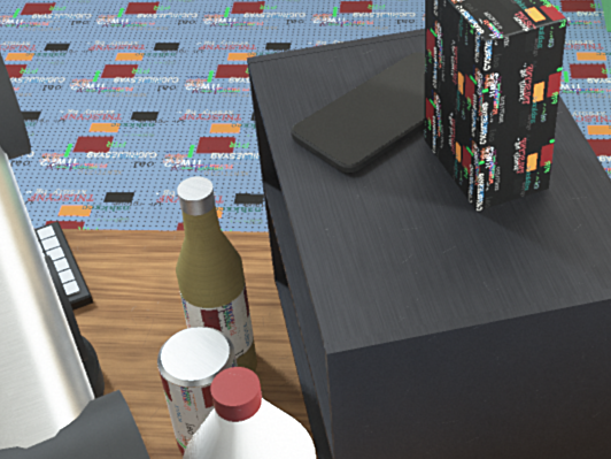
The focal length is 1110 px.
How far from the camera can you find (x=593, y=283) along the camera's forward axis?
759 millimetres

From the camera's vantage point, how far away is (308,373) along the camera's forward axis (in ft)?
3.505

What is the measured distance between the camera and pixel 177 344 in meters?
0.956

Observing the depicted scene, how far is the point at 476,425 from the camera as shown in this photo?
2.675ft

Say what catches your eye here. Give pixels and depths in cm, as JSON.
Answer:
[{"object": "bottle", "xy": [213, 273], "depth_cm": 97.2}, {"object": "box", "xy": [492, 79], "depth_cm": 73.8}]

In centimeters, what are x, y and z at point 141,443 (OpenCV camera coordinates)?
(-9.6, 12.5, 65.5)

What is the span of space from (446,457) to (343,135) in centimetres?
26.1

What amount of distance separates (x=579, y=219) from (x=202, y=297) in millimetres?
347

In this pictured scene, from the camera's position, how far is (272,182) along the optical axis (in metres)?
1.066

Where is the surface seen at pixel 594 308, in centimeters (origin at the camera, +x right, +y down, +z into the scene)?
(19.6, 5.4, 75.1)

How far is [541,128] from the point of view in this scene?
785 millimetres

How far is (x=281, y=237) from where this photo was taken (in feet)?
3.313

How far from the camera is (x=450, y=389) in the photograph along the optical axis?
2.560ft
